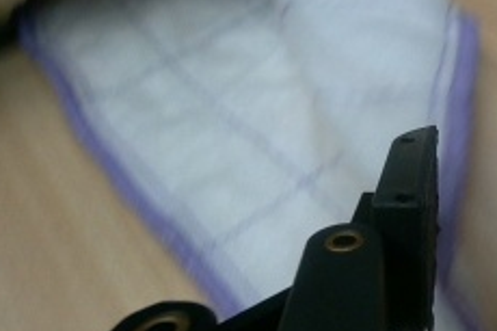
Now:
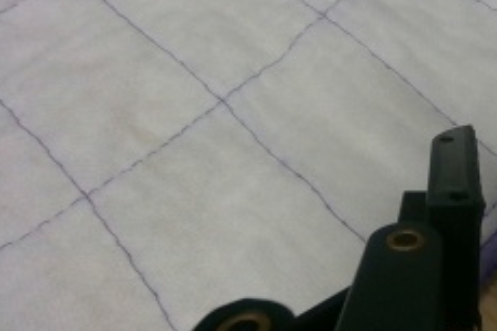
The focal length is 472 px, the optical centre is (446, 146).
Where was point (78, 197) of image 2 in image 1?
hidden
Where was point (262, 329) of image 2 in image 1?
on the gripper
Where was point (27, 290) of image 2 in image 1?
out of view
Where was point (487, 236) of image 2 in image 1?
out of view
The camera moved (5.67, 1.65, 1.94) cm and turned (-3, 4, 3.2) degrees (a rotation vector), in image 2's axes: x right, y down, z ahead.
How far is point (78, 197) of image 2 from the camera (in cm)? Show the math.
Same point in image 1: hidden, so can't triangulate
Depth by eye ≈ 13.3 cm
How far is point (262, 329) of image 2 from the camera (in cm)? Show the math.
Same point in image 1: it moves with the camera, so can't triangulate
Depth by eye ≈ 5.9 cm
